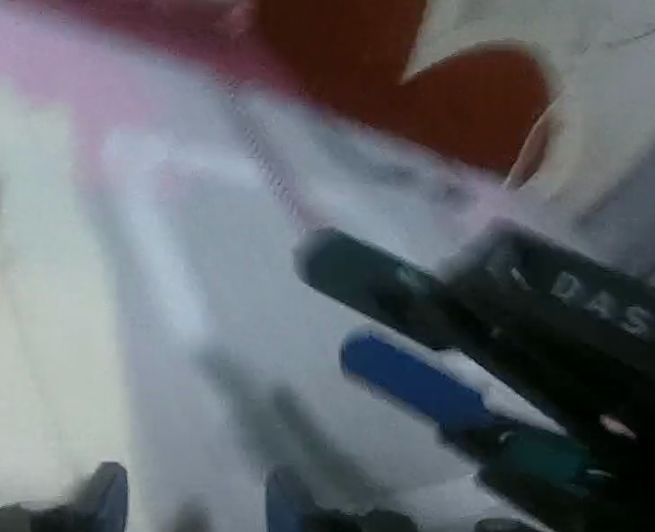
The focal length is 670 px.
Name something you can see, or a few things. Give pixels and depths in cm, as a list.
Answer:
- bed [231,273]: 33.2 cm

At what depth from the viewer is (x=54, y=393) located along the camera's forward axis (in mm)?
204

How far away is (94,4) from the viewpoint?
120.1 cm

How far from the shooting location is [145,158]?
0.36 meters

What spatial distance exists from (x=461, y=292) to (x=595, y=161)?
3.562ft

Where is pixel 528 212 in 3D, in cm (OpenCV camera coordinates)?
(29.2, -8.0, 93.6)

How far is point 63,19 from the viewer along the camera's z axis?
3.566ft

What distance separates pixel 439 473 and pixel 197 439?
0.500 ft

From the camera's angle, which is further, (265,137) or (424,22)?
(424,22)

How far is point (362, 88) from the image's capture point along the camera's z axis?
1388mm

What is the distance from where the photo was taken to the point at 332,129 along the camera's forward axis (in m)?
0.62

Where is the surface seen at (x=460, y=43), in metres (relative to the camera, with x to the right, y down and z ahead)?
(0.273, -0.435, 1.250)

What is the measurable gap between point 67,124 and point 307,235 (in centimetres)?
16.4

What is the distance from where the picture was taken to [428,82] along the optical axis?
4.227ft

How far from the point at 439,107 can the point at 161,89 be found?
905mm

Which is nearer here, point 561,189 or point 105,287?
point 105,287

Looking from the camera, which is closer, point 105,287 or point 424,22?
point 105,287

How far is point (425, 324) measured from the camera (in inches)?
6.82
